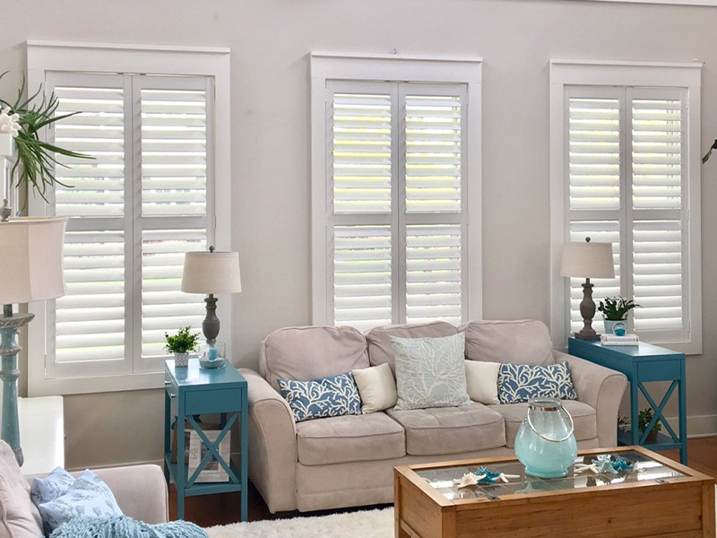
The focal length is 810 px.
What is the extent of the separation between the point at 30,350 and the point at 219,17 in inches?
84.5

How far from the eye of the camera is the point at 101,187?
14.7 ft

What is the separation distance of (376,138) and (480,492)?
2455mm

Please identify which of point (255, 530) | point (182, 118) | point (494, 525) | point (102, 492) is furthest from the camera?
point (182, 118)

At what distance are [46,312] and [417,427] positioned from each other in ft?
6.87

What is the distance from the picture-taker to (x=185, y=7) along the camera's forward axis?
15.1ft

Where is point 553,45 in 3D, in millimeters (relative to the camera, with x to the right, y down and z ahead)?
(1253, -1438, 5184)

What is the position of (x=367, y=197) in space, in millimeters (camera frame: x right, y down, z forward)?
(57, -432, 4887)

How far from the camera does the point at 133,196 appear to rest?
454cm

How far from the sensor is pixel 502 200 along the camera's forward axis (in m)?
5.13

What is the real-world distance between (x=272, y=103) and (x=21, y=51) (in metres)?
1.39

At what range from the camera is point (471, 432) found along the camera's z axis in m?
4.17

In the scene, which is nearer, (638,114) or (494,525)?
(494,525)

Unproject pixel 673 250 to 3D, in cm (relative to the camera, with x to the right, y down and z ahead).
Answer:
(210, -12, 537)

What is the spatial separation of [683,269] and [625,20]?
5.56 ft

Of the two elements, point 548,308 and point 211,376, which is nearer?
point 211,376

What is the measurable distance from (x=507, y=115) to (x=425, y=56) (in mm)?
651

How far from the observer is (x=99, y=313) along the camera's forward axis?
447cm

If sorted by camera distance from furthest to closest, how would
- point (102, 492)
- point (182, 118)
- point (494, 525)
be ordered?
point (182, 118) → point (494, 525) → point (102, 492)

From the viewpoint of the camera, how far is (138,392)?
4.58 metres

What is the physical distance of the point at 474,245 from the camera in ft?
16.6

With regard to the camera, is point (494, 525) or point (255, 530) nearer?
point (494, 525)

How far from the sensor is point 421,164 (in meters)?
4.97
